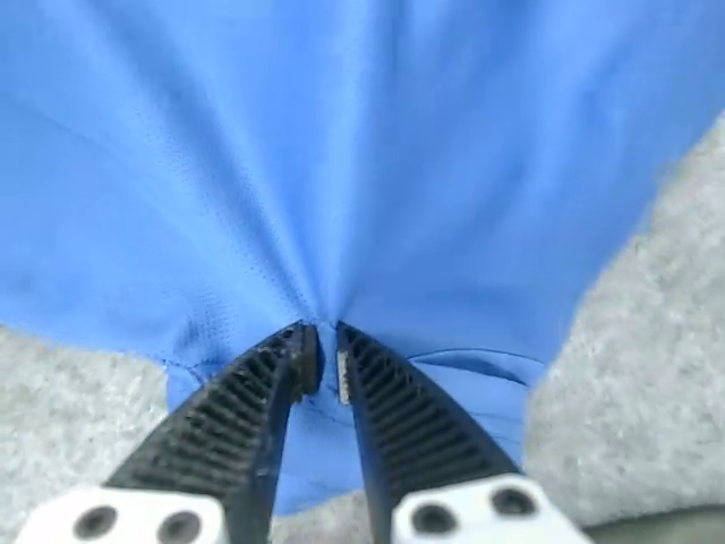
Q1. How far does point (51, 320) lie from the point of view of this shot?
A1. 158 mm

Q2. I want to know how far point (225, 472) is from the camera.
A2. 84 mm

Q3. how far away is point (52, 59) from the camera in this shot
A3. 142 mm

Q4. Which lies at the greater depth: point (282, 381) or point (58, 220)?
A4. Point (58, 220)

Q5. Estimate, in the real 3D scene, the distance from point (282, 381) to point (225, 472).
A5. 27 mm

